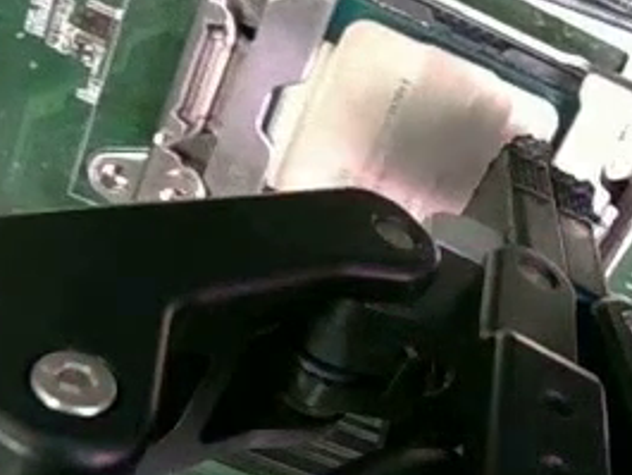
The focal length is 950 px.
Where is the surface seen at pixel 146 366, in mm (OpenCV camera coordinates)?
(-13, 10, 79)

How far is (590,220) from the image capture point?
0.482 feet

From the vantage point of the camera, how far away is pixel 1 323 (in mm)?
77

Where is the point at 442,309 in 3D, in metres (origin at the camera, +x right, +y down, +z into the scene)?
(0.015, 0.009, 0.112)

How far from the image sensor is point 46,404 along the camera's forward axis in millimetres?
72

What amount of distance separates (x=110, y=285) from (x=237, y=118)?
8.2cm

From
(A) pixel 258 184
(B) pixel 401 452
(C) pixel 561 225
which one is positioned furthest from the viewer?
(A) pixel 258 184

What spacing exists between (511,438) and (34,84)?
123 mm

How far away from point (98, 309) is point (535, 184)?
0.288ft

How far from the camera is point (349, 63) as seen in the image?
0.155 metres

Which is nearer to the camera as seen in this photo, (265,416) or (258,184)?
(265,416)

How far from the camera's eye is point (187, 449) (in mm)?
99

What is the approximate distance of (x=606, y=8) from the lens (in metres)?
0.150

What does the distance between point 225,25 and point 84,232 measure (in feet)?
0.250

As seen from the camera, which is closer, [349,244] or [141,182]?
[349,244]

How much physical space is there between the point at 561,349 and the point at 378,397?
22 mm

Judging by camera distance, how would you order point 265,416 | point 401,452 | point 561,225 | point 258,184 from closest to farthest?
1. point 401,452
2. point 265,416
3. point 561,225
4. point 258,184

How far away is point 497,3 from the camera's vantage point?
15.2 cm

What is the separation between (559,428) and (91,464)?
4.1 centimetres

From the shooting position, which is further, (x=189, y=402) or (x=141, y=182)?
(x=141, y=182)

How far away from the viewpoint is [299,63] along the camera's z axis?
15.7 cm

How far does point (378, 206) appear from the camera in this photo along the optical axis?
0.377 feet

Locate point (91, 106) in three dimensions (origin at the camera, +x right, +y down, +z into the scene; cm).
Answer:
(-3.9, -2.3, 17.6)
